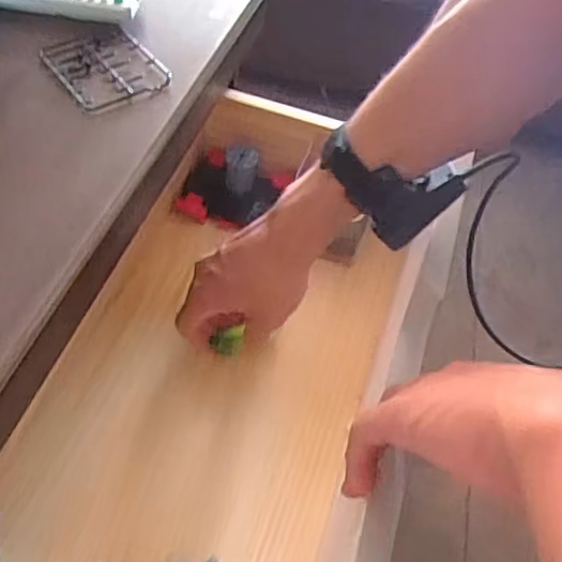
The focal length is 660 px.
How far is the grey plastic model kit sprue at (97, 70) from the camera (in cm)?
48.4
